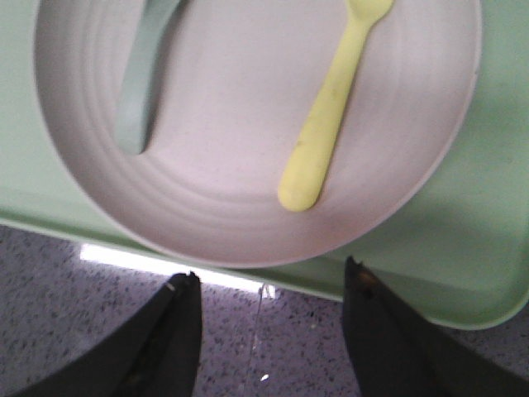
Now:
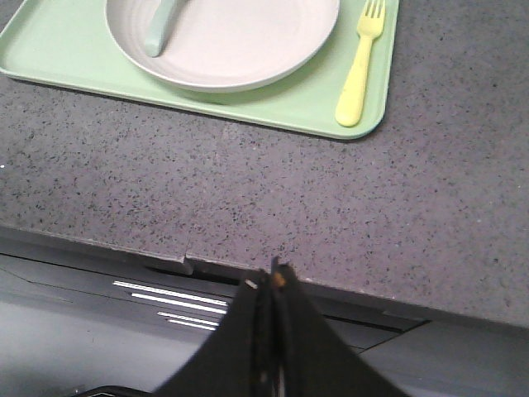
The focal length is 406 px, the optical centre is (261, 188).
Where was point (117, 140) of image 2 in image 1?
[105, 311]
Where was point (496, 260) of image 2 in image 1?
out of view
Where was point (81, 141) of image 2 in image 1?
[52, 313]
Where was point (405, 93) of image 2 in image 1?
out of view
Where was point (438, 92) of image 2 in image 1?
out of view
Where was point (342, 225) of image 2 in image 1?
out of view
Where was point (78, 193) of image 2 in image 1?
out of view
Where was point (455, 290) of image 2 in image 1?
out of view
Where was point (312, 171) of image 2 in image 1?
hidden
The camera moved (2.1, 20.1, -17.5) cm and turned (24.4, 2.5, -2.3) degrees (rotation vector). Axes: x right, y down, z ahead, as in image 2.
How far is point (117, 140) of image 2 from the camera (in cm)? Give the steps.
In image 1: (105, 311)
Lens distortion: small
With the camera's turn undone = (105, 311) rotated by (-24.4, -2.5, 2.3) degrees = (28, 540)
Disparity in y = 540 - 140 = 400 px
Pixels from centre = 540 - 188 = 352 px
Depth = (focal length * move down - pixels from centre * move ahead) / disparity = (406 * 20.1 - 352 * (-17.5)) / 400 = (8160.6 - (-6160)) / 400 = 14320.6 / 400 = 35.8 cm
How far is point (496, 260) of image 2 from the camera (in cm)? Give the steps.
In image 1: out of view, so can't triangulate
Depth: about 30.3 cm
